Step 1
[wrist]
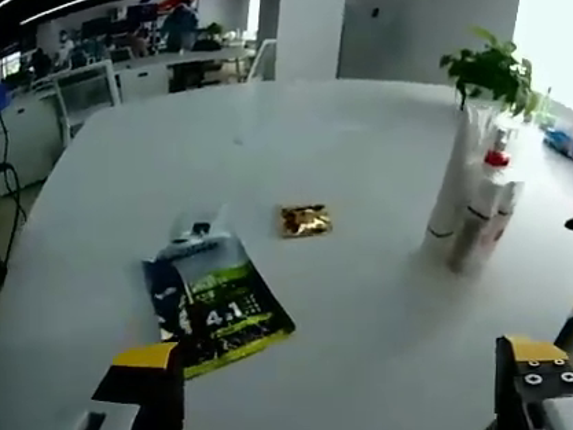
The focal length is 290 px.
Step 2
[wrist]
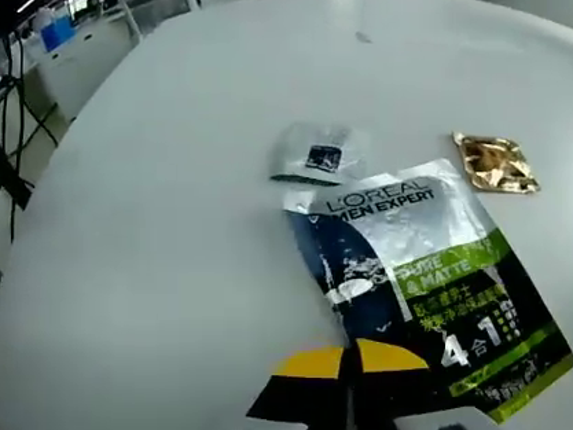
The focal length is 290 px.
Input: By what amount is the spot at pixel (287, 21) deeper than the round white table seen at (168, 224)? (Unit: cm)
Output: Approx. 27.0 centimeters.
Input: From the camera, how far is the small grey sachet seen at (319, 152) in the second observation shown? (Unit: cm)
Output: Approx. 20.1 centimeters.
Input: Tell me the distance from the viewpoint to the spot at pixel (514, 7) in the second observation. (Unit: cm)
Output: Approx. 157.0 centimeters.
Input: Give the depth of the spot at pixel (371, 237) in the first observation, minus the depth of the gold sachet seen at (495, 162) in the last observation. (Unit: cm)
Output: 16.9 centimeters.
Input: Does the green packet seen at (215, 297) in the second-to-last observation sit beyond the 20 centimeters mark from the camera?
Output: Yes.
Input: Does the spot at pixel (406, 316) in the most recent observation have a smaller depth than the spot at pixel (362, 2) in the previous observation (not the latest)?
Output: Yes.
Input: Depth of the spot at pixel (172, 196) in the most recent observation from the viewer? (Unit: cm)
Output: Approx. 19.8 centimeters.
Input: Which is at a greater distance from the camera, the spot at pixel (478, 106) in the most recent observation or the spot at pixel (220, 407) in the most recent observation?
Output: The spot at pixel (478, 106) in the most recent observation.
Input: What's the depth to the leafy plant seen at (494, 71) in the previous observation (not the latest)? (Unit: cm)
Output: Approx. 71.9 centimeters.
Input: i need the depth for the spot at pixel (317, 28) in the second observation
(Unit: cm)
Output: Approx. 40.2 centimeters.
